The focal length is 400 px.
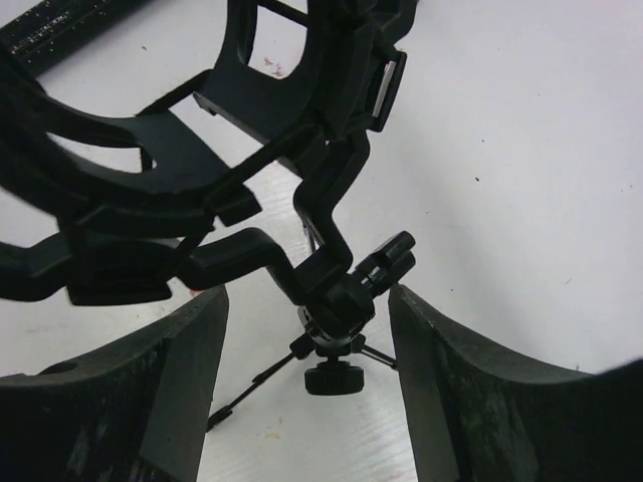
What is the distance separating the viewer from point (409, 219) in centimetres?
32.4

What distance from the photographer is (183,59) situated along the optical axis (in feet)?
1.18

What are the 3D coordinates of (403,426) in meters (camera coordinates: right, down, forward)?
(0.057, 0.131, 0.281)

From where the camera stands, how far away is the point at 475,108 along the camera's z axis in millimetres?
354

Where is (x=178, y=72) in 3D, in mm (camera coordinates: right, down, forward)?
(-133, -155, 357)

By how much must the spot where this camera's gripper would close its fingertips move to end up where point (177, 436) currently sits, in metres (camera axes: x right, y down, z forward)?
(-0.030, 0.028, -0.052)

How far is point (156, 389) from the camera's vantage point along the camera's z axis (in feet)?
0.28

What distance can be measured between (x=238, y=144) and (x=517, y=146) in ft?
0.80

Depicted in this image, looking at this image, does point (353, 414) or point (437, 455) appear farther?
point (353, 414)

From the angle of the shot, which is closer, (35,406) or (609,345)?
(35,406)

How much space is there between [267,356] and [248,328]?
1.00 inches

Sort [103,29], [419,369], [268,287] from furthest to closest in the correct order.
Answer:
[103,29], [268,287], [419,369]

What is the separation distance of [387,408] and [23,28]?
424 millimetres

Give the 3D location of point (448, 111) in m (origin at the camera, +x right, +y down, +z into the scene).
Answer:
(0.111, -0.118, 0.352)

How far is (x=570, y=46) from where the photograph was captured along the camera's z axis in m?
0.38

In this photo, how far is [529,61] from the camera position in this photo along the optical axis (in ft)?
1.21

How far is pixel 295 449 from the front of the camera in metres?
0.28

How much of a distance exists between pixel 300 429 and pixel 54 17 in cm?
39.3

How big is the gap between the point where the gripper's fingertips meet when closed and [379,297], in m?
0.17

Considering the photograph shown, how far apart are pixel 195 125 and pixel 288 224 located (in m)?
0.12

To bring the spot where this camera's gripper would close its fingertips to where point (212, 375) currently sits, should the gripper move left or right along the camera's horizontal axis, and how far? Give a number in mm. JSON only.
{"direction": "left", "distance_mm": 30}

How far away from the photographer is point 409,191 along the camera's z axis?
330mm

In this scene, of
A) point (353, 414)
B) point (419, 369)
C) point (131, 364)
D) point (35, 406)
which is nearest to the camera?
point (35, 406)

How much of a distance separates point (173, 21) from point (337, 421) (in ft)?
1.25

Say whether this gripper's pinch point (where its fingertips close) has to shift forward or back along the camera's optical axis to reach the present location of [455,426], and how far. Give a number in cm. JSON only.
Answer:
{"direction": "back", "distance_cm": 7.3}

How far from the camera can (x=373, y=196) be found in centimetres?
32.8

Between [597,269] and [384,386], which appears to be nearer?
[384,386]
